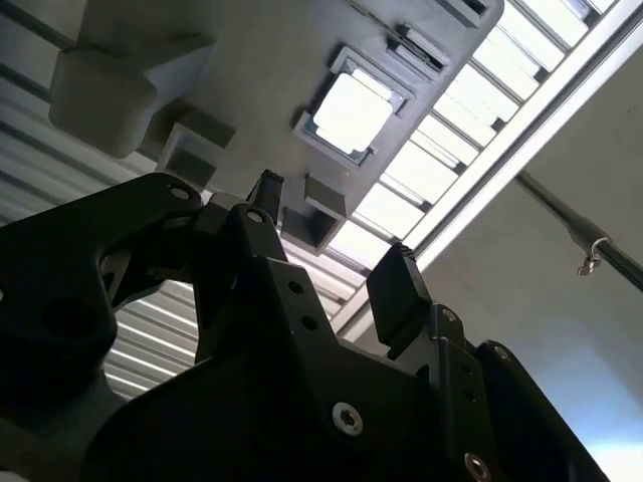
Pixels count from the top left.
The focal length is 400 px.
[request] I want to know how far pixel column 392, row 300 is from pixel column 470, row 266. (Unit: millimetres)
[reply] 1349mm
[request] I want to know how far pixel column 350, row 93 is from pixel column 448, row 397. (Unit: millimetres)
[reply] 215mm
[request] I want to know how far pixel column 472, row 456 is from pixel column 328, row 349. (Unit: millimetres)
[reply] 30mm
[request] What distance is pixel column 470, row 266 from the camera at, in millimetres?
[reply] 1387mm
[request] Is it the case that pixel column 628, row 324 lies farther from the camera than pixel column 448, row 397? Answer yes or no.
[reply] yes
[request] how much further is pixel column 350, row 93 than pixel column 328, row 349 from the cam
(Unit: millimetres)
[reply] 180mm
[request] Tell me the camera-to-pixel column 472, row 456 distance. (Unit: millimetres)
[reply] 67mm
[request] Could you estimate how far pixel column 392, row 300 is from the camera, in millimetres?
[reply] 136mm
